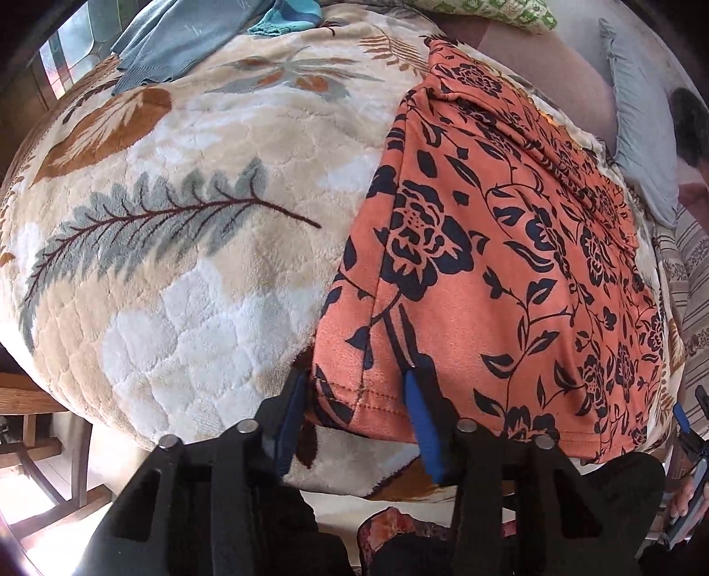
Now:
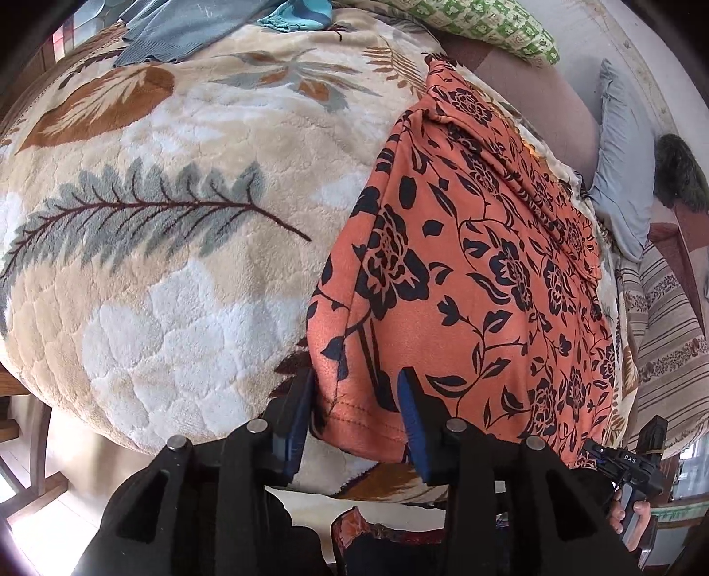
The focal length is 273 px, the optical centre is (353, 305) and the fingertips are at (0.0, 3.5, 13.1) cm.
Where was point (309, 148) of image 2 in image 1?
[310, 137]
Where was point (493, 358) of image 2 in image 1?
[539, 331]
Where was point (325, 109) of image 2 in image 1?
[323, 99]
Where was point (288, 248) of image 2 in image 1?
[297, 237]
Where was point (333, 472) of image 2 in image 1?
[364, 471]
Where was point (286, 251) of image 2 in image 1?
[294, 240]
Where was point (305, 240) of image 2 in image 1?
[314, 227]
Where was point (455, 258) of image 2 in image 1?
[489, 228]
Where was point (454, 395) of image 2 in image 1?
[504, 376]
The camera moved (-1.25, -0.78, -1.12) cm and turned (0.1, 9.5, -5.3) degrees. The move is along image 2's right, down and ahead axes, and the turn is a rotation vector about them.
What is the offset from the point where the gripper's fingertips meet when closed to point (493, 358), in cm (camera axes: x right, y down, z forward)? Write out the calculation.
In image 1: (539, 331)
Lens distortion: too large to triangulate
Depth ≈ 17.7 cm
Right of the camera ≈ 10.2 cm
Down from the camera ≈ 3.9 cm
From the fingertips = (right, down, depth) - fingertips = (10.2, 3.9, 17.7) - (0.0, 3.5, 13.1) = (10.2, 0.4, 4.6) cm
Between the fingers? no
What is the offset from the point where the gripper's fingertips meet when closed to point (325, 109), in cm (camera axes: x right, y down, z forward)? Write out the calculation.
In image 1: (323, 99)
Lens distortion: too large to triangulate
Depth ≈ 16.6 cm
Right of the camera ≈ -2.2 cm
Down from the camera ≈ -14.8 cm
From the fingertips = (right, down, depth) - fingertips = (-2.2, -14.8, 16.6) - (0.0, 3.5, 13.1) = (-2.2, -18.3, 3.5) cm
Between the fingers? no
